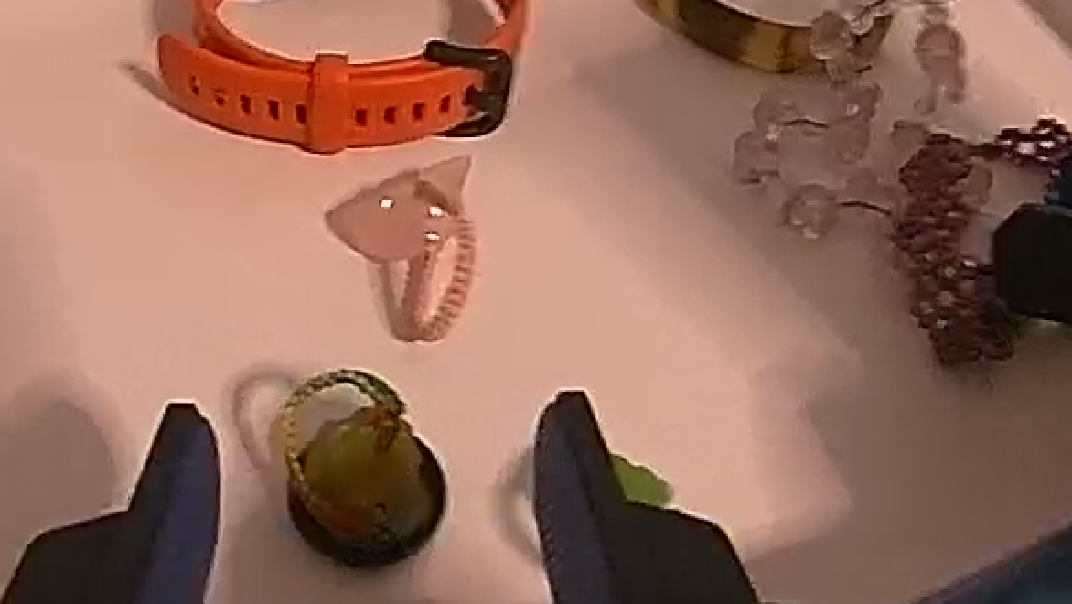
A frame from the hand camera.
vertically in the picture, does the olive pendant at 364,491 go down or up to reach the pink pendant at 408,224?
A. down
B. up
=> B. up
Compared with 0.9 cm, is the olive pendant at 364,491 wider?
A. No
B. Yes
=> B. Yes
